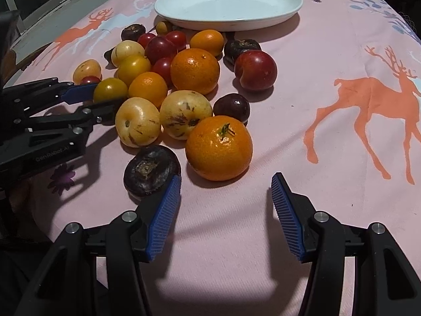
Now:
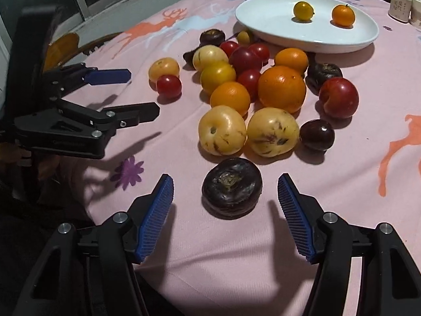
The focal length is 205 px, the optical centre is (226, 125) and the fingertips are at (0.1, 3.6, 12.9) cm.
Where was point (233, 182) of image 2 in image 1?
[150, 169]
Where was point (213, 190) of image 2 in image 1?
[132, 181]
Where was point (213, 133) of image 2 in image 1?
[128, 126]
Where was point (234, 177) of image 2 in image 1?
[150, 165]
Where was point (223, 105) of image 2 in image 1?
[134, 96]
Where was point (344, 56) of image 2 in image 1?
[265, 30]
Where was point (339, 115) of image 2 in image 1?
[256, 87]
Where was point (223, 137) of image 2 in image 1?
[136, 128]
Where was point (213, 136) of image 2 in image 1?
[128, 129]
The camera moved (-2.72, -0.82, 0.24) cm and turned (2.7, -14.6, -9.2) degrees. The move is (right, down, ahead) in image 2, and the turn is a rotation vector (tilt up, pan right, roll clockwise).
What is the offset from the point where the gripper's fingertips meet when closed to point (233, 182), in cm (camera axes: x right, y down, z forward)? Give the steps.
Match in image 1: (150, 169)
Lens distortion: too large to triangulate
Depth by eye ≈ 13.4 cm
Right of the camera = (x − centre x) × depth ÷ focal length = (233 − 226) × 13.4 ÷ 205 = 0.5 cm
Down from the camera = (y − centre y) × depth ÷ focal length = (182 − 125) × 13.4 ÷ 205 = 3.7 cm
Offset = (right, down, depth) − fingertips = (0.5, 3.7, 13.4) − (0.1, 3.6, 12.9) = (0.4, 0.1, 0.5) cm
Would closing now pinch that exact spot? yes
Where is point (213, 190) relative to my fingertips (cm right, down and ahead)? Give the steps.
Match in image 1: (132, 181)
Lens distortion: too large to triangulate
Depth by eye ≈ 13.3 cm
Right of the camera ≈ -0.9 cm
Down from the camera ≈ 4.4 cm
Offset = (right, down, depth) − fingertips = (-0.9, 4.4, 13.3) − (0.1, 3.6, 12.9) = (-1.0, 0.8, 0.4) cm
Would closing now pinch that exact spot? yes
